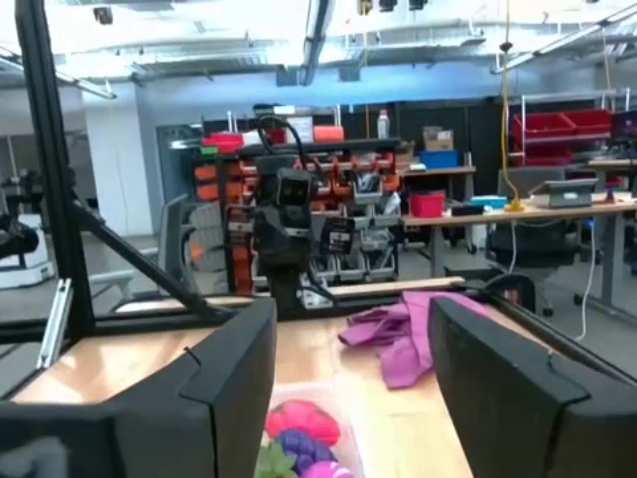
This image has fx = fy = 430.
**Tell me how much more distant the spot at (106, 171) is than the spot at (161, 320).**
approx. 4.32 metres

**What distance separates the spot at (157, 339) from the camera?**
approx. 0.71 metres

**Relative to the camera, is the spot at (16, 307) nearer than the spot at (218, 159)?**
no

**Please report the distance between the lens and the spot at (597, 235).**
approx. 3.05 metres

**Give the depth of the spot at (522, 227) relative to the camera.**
approx. 2.88 metres

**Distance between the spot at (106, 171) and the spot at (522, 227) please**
approx. 4.53 metres

